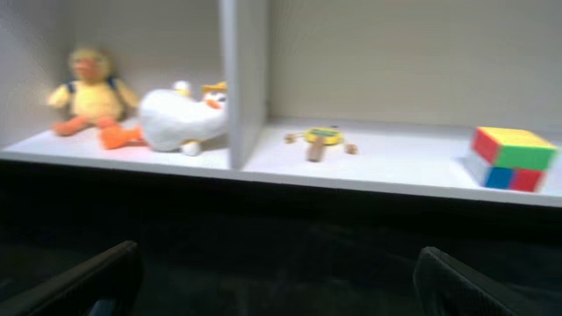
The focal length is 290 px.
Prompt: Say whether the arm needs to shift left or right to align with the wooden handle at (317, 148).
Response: right

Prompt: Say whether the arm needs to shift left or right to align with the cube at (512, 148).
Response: right

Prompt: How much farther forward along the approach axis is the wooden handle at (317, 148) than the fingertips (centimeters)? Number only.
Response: 25.8

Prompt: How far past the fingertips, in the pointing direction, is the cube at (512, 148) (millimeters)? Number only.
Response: 180

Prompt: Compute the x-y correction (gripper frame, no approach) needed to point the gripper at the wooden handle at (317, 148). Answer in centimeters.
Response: 4.3 to the right; 8.7 down

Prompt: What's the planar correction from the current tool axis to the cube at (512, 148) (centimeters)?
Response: 22.2 to the right; 4.7 down

